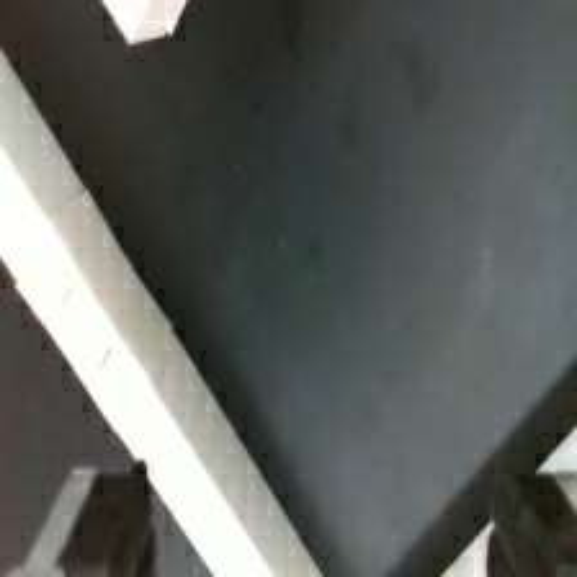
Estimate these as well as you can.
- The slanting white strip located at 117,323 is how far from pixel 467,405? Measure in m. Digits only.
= 0.162
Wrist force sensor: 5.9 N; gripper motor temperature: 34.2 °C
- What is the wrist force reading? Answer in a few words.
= 5.9 N
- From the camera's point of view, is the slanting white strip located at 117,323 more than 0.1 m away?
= yes
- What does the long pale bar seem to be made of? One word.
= Wood
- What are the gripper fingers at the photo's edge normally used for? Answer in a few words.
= Grasping and holding objects
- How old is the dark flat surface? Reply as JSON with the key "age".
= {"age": "can't tell from the photo"}
